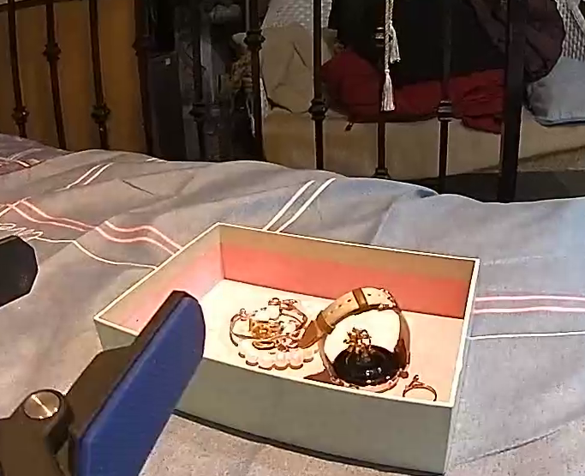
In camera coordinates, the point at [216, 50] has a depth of 91.9 inches.
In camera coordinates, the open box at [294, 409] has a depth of 9.8 inches.
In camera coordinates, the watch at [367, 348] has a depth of 12.5 inches.
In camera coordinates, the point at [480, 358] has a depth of 12.3 inches.
